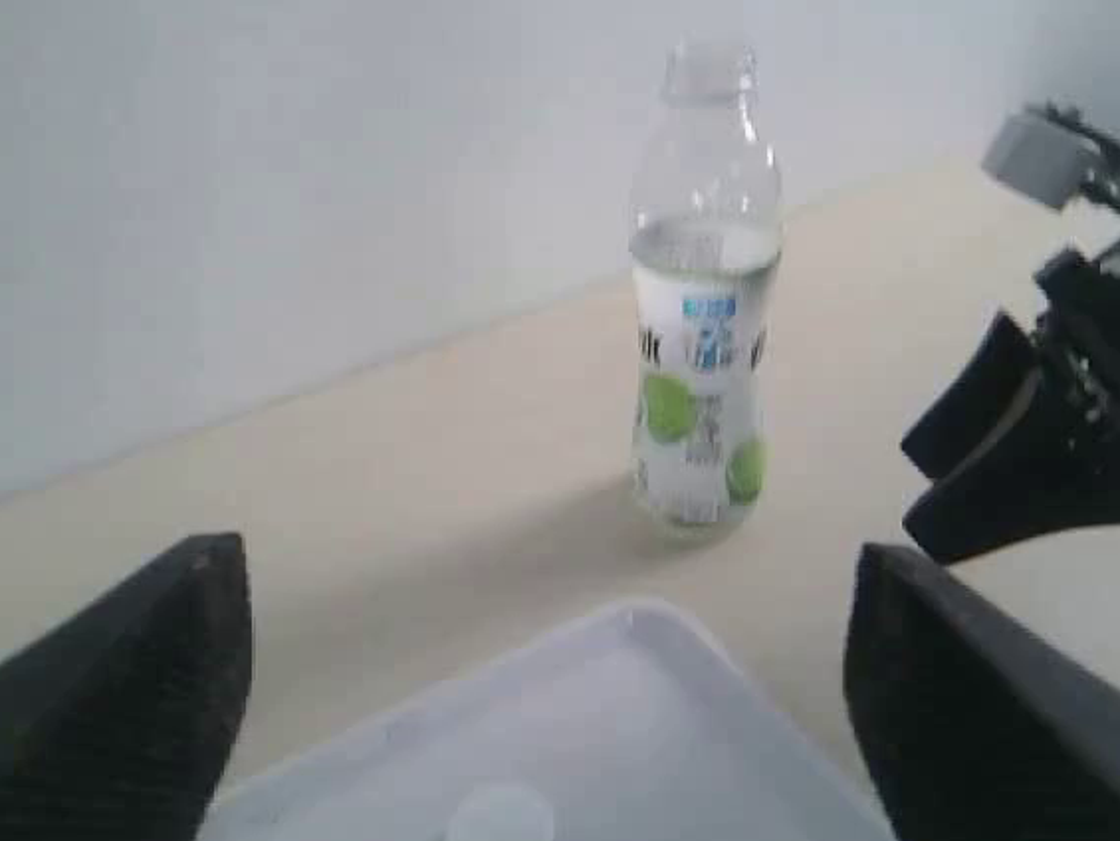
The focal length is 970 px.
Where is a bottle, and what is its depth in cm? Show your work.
Location: (706, 344)
Endpoints: (635, 289), (770, 289)
Apparent size = 770 - 635 = 135 px
True size ≈ 5.4 cm
Distance = focal length · true size / apparent size = 970 · 5.4 / 135 = 38.8 cm
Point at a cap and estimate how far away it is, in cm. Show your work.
Location: (500, 832)
Endpoints: (447, 827), (554, 827)
Apparent size = 554 - 447 = 107 px
True size ≈ 3.9 cm
Distance = focal length · true size / apparent size = 970 · 3.9 / 107 = 35.4 cm
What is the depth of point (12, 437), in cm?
53.1
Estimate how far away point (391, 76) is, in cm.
54.4
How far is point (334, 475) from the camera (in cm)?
54.3
